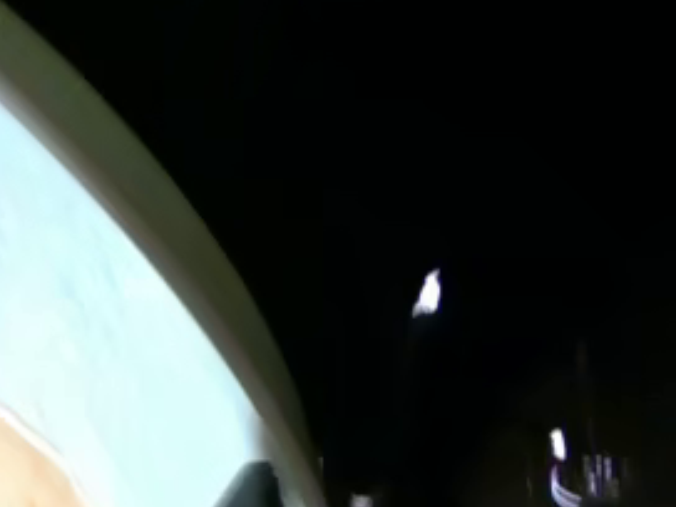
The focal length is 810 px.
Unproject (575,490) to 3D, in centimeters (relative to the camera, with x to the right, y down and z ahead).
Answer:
(2.8, 2.8, 9.6)

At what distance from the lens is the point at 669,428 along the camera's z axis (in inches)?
3.50

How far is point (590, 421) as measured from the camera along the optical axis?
0.297ft

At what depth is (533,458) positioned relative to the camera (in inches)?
3.72

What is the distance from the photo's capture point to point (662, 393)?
87 mm

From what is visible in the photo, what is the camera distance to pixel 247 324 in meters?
0.092

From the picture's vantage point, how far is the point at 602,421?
0.090 meters

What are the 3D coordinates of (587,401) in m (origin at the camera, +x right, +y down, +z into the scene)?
(0.027, 0.016, 0.089)

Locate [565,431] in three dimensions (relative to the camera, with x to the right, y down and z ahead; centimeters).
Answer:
(2.5, 2.0, 9.2)

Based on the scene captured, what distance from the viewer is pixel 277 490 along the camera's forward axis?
84 millimetres

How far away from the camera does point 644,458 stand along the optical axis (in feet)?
0.301

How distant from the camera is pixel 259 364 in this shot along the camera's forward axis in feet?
0.308
